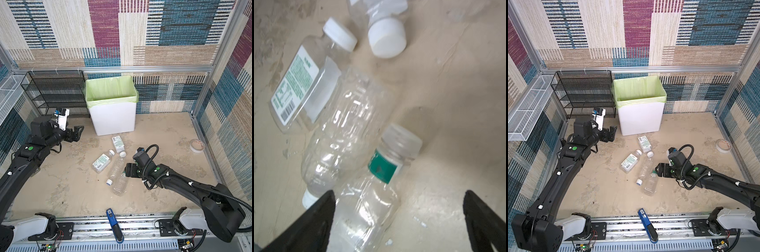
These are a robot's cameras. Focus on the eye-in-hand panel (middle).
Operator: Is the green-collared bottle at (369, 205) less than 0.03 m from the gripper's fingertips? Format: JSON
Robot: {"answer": false}
